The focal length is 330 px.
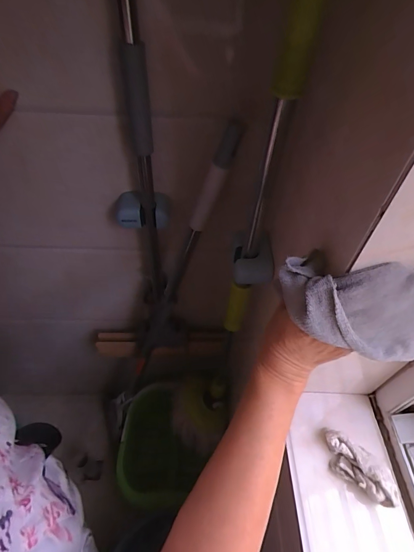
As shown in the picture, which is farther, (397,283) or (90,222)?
(90,222)

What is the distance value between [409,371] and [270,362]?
7.73 inches

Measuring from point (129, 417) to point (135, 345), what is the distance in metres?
0.439

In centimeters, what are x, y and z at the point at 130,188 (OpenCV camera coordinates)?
(-14.4, -16.5, 61.6)

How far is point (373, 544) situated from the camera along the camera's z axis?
0.355 m

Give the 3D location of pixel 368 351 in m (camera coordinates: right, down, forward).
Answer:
(0.141, 0.066, 0.283)

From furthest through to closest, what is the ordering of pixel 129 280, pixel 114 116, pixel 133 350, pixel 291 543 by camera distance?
pixel 291 543 → pixel 133 350 → pixel 129 280 → pixel 114 116

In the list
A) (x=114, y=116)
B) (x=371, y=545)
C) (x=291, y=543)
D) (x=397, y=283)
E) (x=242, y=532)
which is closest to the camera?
(x=397, y=283)

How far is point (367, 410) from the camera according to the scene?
17.72 inches

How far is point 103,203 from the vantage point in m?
0.641

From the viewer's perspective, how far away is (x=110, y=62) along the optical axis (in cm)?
45.9

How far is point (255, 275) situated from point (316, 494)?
290 mm

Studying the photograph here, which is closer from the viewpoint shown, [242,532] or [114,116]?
[242,532]

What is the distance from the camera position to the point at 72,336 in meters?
1.060

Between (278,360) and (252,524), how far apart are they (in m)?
0.140

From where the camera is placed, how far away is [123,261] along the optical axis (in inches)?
30.89

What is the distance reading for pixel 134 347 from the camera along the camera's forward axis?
3.191 feet

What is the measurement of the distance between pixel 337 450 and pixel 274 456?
0.472 feet

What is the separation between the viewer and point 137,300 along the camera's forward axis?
90.1 cm

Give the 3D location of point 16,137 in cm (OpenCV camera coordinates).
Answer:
(-31.6, -22.9, 54.1)

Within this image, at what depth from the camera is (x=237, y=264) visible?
0.500 m

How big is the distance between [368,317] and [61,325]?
957mm

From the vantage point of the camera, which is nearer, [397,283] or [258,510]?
[397,283]
